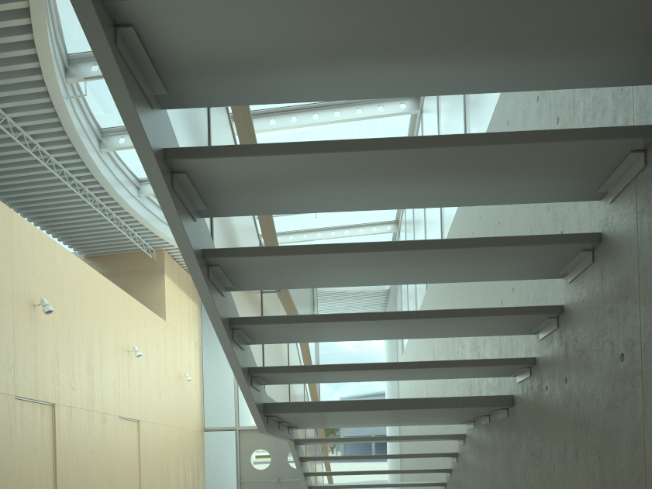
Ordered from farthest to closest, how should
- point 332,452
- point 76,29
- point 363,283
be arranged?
point 332,452, point 76,29, point 363,283

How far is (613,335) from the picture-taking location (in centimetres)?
239

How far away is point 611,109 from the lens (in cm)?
260

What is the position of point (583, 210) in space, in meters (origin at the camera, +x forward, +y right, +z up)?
(2.83, 1.04, 0.13)

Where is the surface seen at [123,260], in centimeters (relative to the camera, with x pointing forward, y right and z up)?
(1369, -401, -33)

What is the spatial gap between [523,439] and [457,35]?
2.37 m

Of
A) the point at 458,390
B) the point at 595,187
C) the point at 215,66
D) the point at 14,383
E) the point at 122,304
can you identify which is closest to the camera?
the point at 215,66

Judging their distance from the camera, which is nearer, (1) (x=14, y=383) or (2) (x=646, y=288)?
(2) (x=646, y=288)

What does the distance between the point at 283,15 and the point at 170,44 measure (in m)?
0.32

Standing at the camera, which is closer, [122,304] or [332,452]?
[122,304]

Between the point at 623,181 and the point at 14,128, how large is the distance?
8.11 metres

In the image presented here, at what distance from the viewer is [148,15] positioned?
74.4 inches

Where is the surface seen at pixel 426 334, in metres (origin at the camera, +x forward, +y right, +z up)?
(3.37, 0.51, -0.44)

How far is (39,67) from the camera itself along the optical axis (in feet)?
25.6

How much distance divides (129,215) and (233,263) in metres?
9.53

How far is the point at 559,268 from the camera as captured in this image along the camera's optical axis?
2.90m

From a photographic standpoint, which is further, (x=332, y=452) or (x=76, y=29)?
(x=332, y=452)

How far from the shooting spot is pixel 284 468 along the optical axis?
15.1 m

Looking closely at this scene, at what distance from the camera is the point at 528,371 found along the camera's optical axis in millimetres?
3528

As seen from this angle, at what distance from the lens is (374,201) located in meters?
2.59

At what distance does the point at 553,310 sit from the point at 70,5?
6.40m

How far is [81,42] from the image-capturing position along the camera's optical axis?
324 inches

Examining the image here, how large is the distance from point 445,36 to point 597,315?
3.99 ft
